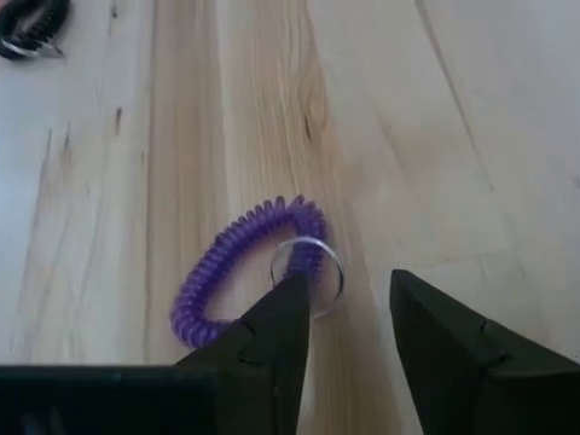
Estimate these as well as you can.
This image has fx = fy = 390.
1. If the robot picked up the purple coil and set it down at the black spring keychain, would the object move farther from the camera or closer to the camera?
Farther.
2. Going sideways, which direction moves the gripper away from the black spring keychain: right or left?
Right.
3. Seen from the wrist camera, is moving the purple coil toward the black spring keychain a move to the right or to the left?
Left.
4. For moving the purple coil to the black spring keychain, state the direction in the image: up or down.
Up.
